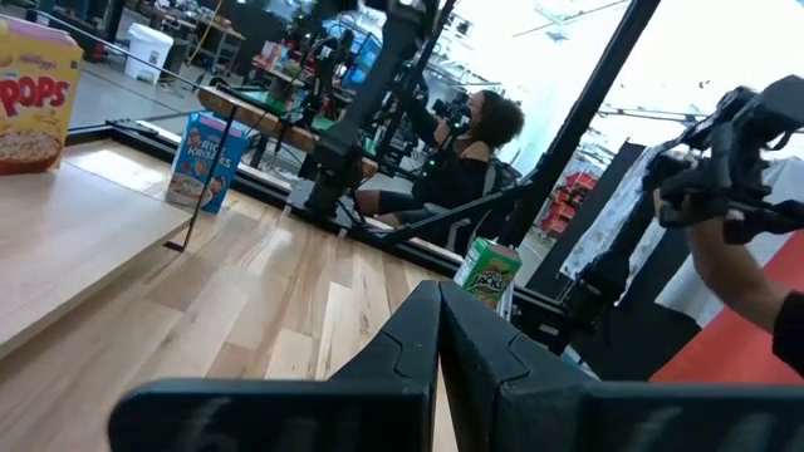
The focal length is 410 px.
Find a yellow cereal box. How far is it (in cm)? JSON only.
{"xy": [40, 52], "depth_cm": 34.3}
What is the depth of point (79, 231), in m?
0.342
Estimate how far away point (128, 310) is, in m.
0.351
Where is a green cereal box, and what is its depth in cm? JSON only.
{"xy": [484, 276], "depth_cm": 67.6}
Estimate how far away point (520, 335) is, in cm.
7.4
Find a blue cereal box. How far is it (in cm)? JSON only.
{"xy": [205, 126], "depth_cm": 54.1}
